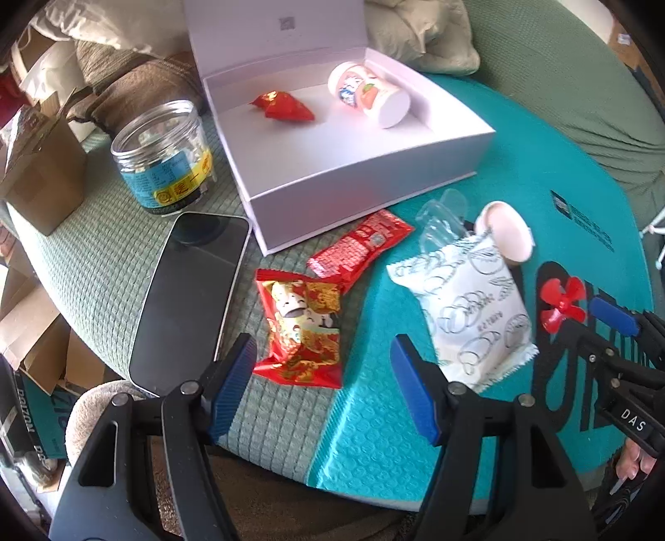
Judge whether the spot at pixel x=475, y=350 lies more than 20 cm away from the camera.

no

Tell me how far into the scene the spot at pixel x=260, y=71 sits, measured from the camera.

~23.2 cm

What's the z-distance of the spot at pixel x=238, y=90 from the camera?

~24.1 cm

